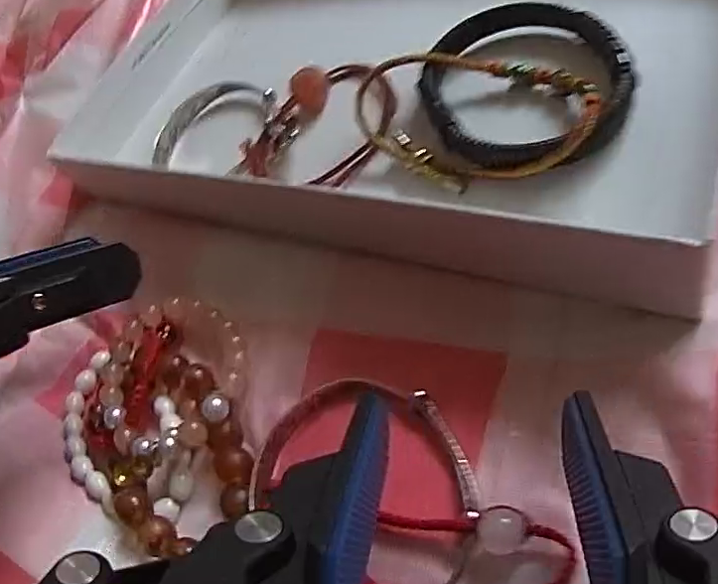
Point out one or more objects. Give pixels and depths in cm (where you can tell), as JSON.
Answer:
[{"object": "thin bangle", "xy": [324, 403]}, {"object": "white tray", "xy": [654, 178], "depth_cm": 16.1}]

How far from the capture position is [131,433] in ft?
0.589

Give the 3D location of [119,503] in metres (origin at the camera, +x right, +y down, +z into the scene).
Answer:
(-0.075, 0.063, 0.169)

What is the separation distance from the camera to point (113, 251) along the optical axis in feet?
0.602

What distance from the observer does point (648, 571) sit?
0.066 meters

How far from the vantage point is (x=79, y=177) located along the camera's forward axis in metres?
0.270

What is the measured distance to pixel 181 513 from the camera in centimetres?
16.5

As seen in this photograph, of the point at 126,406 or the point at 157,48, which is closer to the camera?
the point at 126,406

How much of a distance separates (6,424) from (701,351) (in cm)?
22.6

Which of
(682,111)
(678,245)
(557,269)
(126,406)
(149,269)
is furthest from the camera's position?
(149,269)

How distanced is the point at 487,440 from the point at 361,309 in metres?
0.056

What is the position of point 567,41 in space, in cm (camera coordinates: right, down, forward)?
(7.4, -9.3, 20.2)

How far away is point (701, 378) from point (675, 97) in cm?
9.7

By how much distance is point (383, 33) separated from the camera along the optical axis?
252 millimetres

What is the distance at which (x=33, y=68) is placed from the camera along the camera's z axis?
0.408 meters

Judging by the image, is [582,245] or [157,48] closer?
[582,245]

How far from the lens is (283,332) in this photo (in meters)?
0.186

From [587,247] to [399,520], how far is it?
77mm
